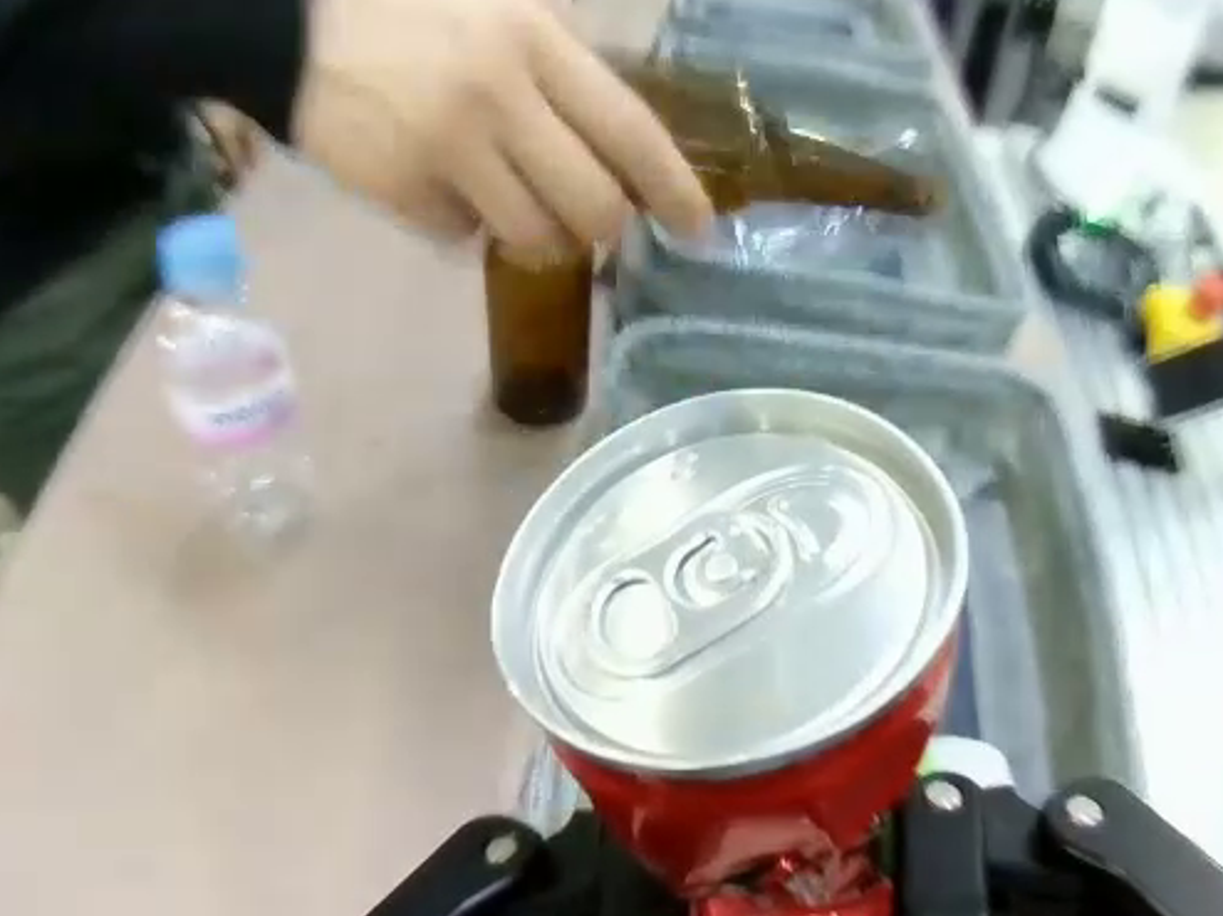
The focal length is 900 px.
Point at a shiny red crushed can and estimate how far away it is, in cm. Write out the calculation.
Position in the image: (726, 595)
Opposite edges: (565, 761), (947, 487)
Span in pixels = sqrt((947 - 565)^2 + (761 - 487)^2) = 470 px
True span ≈ 4.9 cm
Distance = focal length * true span / span in pixels = 900 * 4.9 / 470 = 9.4 cm
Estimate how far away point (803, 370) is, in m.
0.43
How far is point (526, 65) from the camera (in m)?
0.25
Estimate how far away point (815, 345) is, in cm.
42.1
